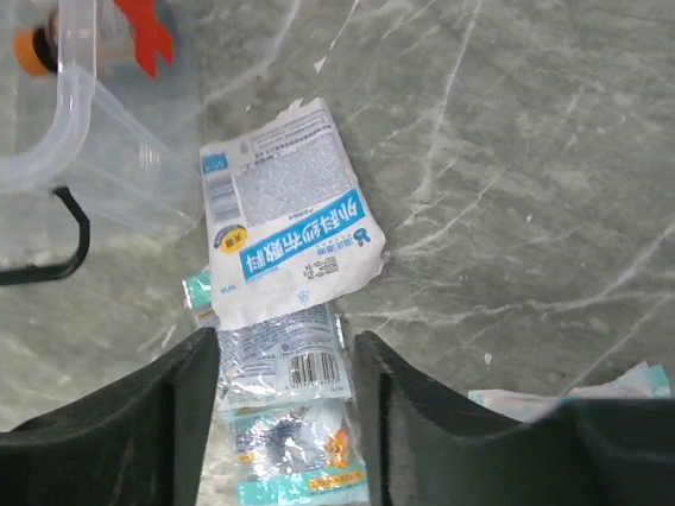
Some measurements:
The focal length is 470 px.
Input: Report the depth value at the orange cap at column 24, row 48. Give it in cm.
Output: 29.2 centimeters.
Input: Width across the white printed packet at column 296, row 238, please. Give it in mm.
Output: 86 millimeters.
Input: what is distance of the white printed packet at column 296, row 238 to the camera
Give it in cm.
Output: 24.6 centimeters.
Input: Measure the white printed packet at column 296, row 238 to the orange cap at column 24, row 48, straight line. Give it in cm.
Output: 21.8 centimeters.
